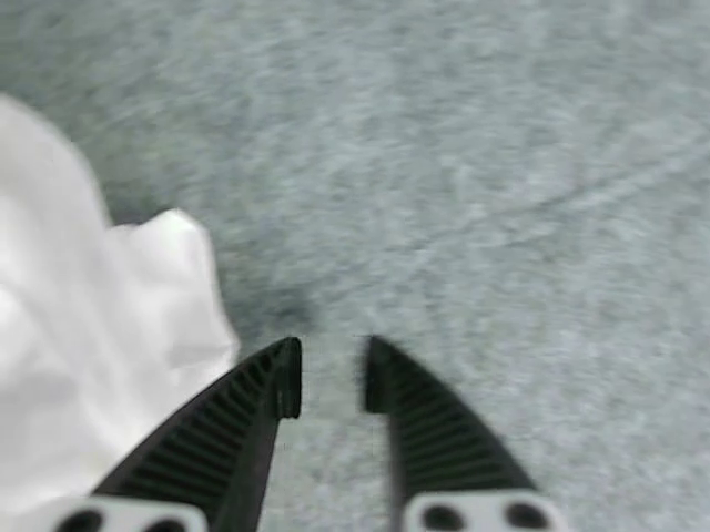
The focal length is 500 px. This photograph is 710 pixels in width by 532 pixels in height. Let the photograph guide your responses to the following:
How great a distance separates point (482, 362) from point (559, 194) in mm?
56

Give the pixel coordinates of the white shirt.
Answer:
(100,320)

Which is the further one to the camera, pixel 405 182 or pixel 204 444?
pixel 405 182

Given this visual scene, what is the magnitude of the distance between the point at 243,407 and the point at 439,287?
0.07m

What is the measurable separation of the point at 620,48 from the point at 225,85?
0.386 ft

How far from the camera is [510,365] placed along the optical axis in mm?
155

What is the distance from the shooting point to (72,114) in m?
0.16

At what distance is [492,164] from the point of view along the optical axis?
151mm

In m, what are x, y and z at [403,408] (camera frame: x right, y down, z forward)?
(0.008, 0.029, 0.102)

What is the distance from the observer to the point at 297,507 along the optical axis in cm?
16.2

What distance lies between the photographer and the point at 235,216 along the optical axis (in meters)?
0.16

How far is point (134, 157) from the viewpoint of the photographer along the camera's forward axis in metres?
0.16

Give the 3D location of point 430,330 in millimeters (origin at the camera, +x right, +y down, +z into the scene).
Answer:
(21, 20, 156)

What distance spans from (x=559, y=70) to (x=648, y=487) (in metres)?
0.13

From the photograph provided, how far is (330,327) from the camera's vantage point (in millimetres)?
157

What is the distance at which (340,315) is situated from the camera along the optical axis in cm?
15.7

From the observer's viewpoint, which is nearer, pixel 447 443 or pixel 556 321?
pixel 447 443

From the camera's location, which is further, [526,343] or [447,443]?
[526,343]
